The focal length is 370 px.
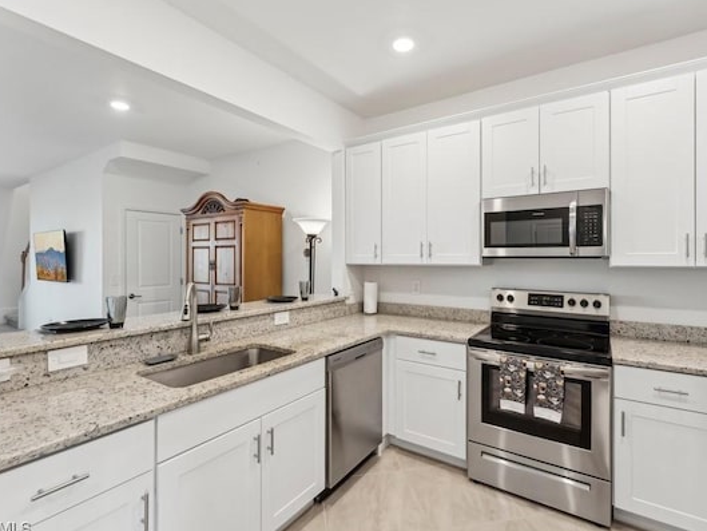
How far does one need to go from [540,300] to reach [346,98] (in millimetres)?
2170

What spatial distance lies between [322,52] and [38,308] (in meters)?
6.32

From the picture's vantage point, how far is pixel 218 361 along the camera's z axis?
209cm

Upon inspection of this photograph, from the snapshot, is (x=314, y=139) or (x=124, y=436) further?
(x=314, y=139)

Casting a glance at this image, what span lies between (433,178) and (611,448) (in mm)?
1958

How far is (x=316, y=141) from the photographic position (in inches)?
116

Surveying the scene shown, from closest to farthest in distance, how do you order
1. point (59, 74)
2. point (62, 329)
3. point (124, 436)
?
point (124, 436) < point (62, 329) < point (59, 74)

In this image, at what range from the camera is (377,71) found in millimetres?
2584

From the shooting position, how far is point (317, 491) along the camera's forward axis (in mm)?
2051

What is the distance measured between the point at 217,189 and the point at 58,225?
2.44 metres

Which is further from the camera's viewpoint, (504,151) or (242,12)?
(504,151)

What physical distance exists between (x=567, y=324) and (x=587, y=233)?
667 millimetres

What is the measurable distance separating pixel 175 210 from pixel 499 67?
4.87m

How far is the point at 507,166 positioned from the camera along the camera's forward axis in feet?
7.98

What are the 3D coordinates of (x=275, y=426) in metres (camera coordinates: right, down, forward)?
(-0.36, 0.76, 1.78)

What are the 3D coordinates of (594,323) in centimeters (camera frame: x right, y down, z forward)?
(157, 37, 235)

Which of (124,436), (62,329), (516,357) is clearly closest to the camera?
(124,436)

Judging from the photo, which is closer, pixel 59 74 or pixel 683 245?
pixel 683 245

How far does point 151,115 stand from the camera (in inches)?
141

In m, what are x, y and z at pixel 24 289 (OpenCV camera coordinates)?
(-5.53, 0.40, 6.44)

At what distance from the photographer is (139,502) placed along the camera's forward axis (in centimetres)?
128

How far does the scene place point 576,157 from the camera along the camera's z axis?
2185 millimetres

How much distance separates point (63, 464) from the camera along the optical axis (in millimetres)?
1104
